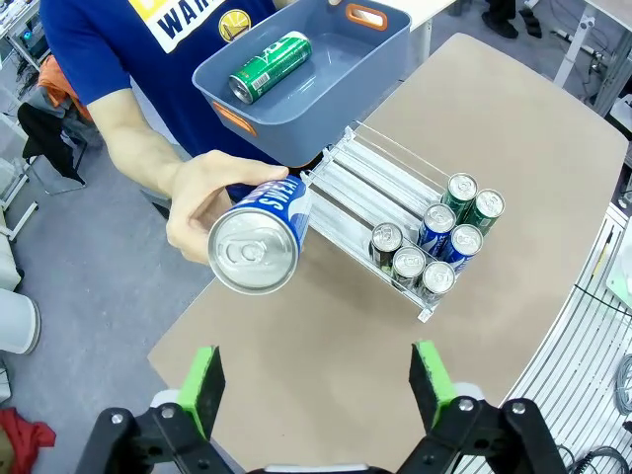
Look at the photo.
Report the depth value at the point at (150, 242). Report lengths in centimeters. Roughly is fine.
181 cm

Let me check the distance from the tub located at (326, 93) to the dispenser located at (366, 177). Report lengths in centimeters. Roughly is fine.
37 cm

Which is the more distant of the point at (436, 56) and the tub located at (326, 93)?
the point at (436, 56)

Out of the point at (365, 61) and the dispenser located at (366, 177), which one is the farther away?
the dispenser located at (366, 177)

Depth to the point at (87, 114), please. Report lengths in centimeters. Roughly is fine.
187 cm

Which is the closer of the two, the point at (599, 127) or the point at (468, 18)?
the point at (599, 127)

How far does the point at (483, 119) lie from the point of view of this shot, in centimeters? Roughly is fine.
75 cm

